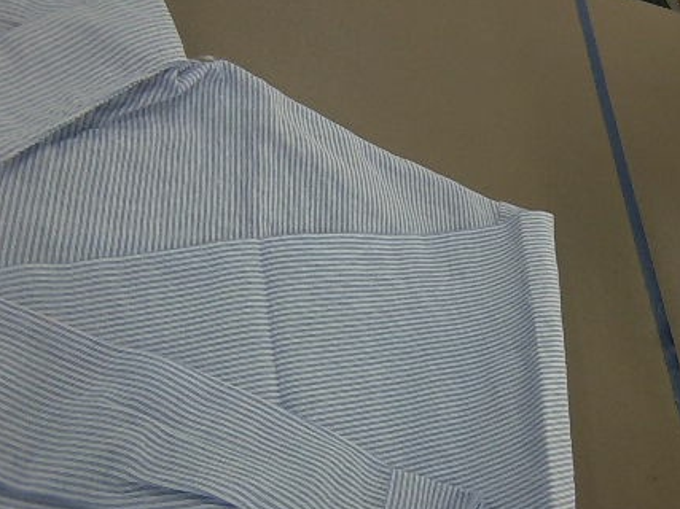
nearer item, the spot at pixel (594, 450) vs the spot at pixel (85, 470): spot at pixel (85, 470)
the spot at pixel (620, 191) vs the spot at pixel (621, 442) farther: spot at pixel (620, 191)
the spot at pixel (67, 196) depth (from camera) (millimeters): 312
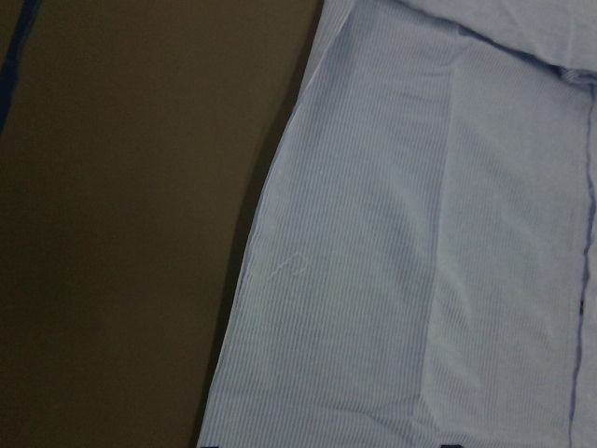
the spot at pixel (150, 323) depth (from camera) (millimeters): 241
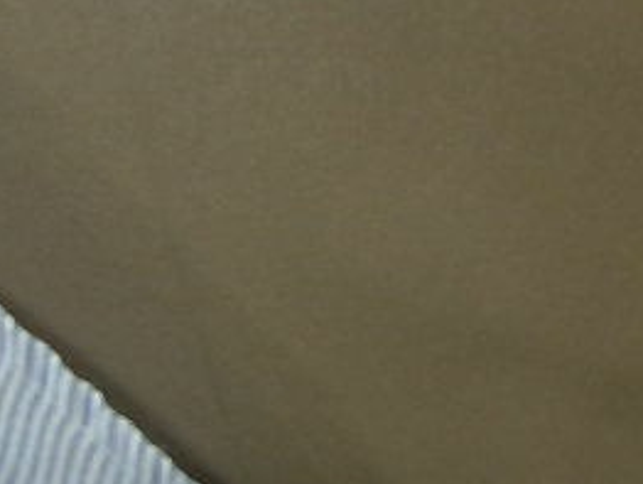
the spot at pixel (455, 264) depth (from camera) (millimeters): 161
